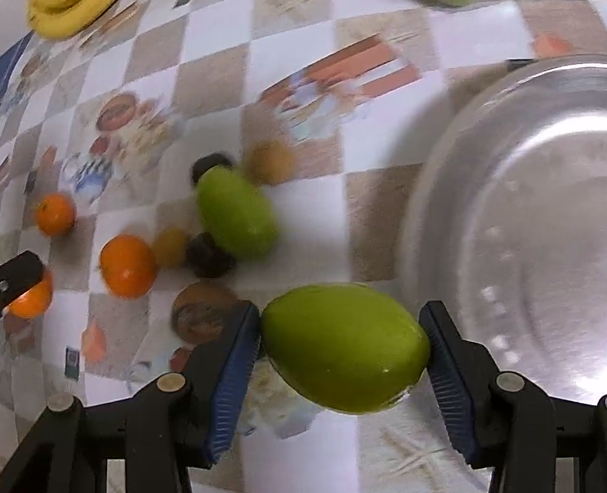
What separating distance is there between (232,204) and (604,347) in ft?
0.68

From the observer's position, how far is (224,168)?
203mm

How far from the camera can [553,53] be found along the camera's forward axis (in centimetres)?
18.2

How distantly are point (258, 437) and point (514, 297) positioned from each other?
15.6 cm

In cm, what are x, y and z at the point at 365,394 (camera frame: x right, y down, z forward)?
(1.6, 4.0, 9.7)

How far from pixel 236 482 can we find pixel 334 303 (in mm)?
160

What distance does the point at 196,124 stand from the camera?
25.9 cm

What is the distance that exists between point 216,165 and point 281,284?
0.08 m

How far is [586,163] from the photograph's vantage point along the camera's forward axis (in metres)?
0.16

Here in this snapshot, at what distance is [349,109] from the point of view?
221mm

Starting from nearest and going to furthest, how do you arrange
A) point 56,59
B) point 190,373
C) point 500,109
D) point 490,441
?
1. point 490,441
2. point 190,373
3. point 500,109
4. point 56,59

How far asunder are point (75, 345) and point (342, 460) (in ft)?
0.70

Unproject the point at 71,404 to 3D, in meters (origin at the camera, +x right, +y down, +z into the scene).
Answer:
(-0.053, 0.037, 0.070)

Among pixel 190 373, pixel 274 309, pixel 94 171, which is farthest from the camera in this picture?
pixel 94 171

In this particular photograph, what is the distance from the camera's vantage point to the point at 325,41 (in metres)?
0.24

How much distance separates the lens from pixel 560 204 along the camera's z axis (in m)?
0.17

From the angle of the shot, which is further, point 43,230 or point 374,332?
point 43,230

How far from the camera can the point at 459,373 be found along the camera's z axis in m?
0.08

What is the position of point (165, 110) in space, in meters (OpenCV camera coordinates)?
(-0.111, -0.105, 0.275)

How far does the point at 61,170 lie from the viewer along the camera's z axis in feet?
1.01

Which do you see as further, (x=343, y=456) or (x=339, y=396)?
(x=343, y=456)

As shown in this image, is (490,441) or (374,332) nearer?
(490,441)

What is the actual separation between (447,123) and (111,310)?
25.6cm
